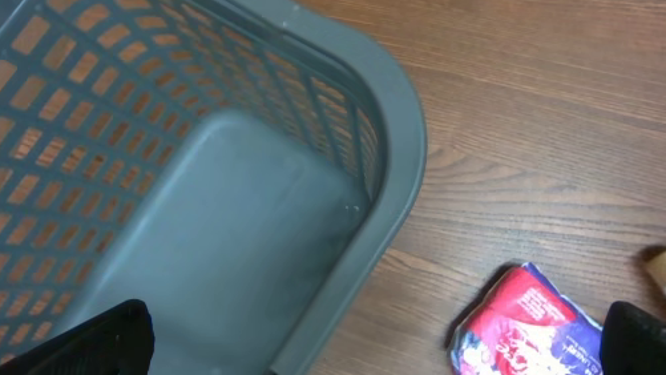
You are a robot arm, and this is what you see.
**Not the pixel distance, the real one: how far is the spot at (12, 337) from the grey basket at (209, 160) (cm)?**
They're about 24.7 cm apart.

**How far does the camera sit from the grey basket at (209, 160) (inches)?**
I'd say 19.7 in.

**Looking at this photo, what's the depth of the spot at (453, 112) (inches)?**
I'd say 19.0 in.

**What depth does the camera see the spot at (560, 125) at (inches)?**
The camera is 18.0 in from the spot at (560, 125).

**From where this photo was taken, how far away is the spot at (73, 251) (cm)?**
It's 45.0 cm away.

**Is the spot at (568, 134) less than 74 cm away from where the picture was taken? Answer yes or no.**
Yes.

